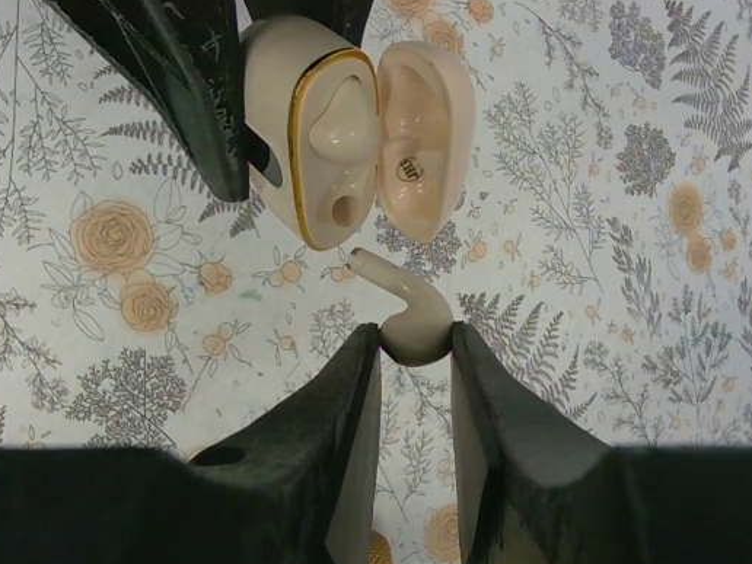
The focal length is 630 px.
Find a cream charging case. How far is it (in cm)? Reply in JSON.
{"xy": [363, 128], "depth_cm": 12.5}
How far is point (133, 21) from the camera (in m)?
0.125
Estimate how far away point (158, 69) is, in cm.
14.0
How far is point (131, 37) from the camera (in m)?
0.140
